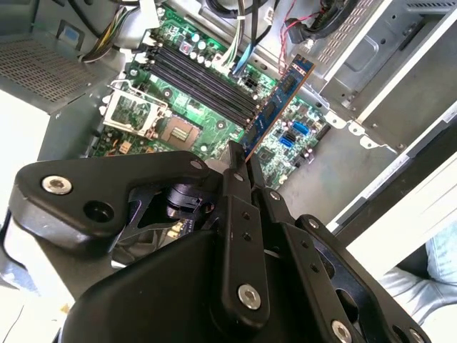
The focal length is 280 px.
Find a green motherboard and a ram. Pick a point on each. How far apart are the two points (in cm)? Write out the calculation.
Green motherboard: pixel (206, 131), depth ~ 36.1 cm
Ram: pixel (280, 103), depth ~ 14.4 cm
Difference across the image ~ 5.6 cm
Depth difference = 36.1 - 14.4 = 21.7 cm
Straight-line distance = sqrt(difference across the image**2 + depth difference**2) = sqrt(5.6**2 + 21.7**2) = 22.4 cm
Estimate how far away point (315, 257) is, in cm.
8.7
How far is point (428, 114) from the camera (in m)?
0.237
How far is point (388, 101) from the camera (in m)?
0.292
